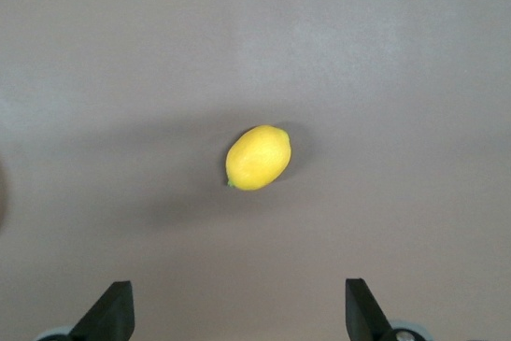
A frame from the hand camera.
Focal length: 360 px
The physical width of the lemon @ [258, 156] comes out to 7 cm.
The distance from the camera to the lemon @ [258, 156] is 38 cm.
